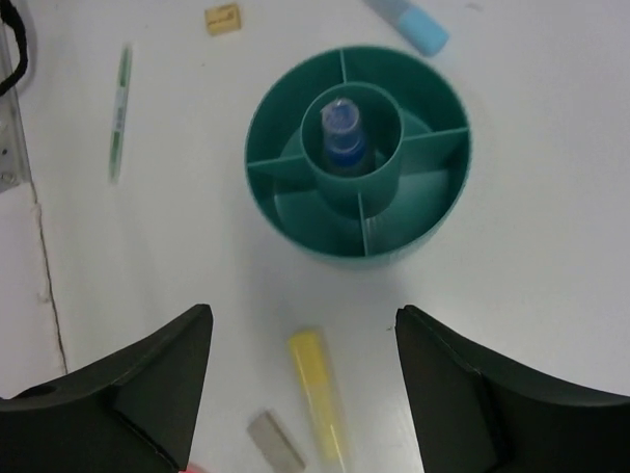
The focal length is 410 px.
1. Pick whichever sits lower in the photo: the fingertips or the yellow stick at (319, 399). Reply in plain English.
In the photo, the yellow stick at (319, 399) appears lower than the fingertips.
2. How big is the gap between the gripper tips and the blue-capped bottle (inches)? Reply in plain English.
Approximately 4.0 inches.
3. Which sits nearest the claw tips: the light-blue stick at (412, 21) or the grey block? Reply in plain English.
The grey block, it's closer.
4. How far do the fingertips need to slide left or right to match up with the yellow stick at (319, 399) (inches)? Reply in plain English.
Approximately 0.4 inches to the right.
